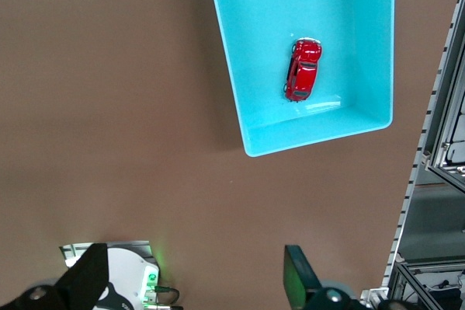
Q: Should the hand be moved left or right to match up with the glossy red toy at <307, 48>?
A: Right
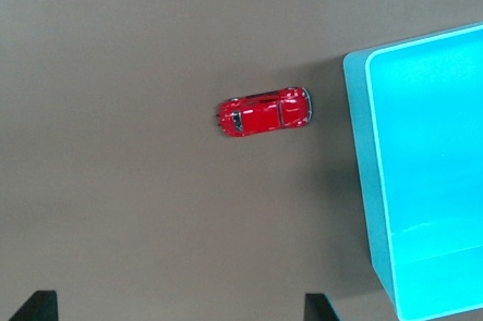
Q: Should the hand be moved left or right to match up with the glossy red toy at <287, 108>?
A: Right
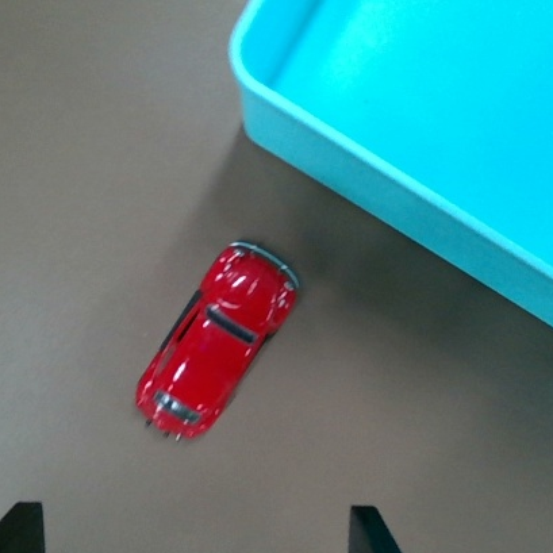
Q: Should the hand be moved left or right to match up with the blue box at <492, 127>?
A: Right
